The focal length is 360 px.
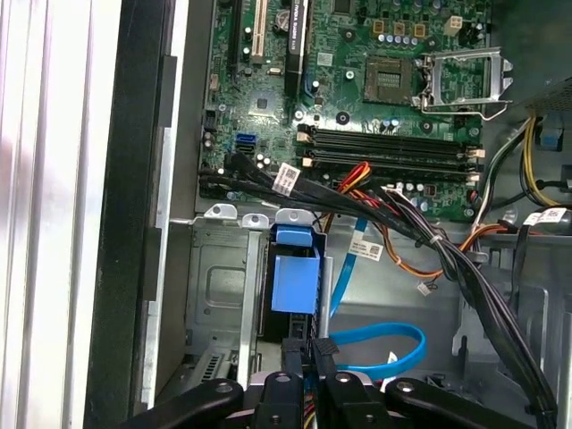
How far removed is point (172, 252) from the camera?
252 mm

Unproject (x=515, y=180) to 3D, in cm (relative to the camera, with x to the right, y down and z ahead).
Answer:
(21.1, -3.5, 32.0)

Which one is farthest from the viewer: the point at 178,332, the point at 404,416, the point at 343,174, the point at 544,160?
the point at 544,160

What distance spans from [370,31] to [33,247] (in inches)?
14.13

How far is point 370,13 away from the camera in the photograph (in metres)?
0.312

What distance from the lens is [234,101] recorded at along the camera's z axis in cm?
30.6

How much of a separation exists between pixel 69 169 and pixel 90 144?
30mm

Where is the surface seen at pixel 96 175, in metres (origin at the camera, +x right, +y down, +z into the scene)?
(-0.170, -0.039, 0.321)

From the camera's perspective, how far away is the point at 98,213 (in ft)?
1.052

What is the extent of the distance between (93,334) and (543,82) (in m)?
0.322

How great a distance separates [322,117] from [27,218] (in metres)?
0.280

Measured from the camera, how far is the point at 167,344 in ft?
0.795

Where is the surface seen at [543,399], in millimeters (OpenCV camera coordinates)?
(141, 98, 190)

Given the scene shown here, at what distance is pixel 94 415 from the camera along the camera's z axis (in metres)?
0.146

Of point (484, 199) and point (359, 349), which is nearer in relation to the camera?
point (484, 199)

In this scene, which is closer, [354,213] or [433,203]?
[354,213]

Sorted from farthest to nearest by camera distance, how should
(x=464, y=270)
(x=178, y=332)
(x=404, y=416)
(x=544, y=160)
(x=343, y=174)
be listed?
(x=544, y=160), (x=343, y=174), (x=178, y=332), (x=464, y=270), (x=404, y=416)

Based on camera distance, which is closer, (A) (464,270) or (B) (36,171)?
(A) (464,270)

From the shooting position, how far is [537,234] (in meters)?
0.234

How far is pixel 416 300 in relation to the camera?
32.4cm

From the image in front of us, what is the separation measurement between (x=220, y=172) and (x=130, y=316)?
167 mm

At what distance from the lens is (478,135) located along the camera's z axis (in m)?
0.311

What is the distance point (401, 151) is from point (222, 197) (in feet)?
0.519
